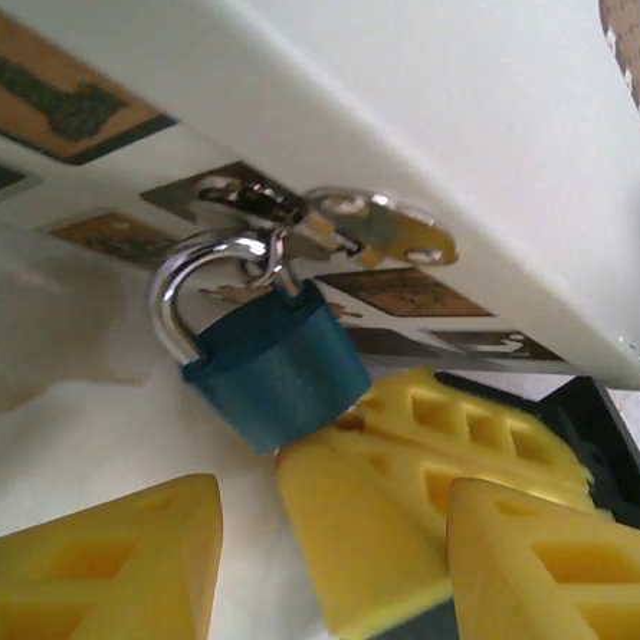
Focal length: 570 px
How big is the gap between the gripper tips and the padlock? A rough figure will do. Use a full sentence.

The gap from the gripper tips to the padlock is around 27 mm.

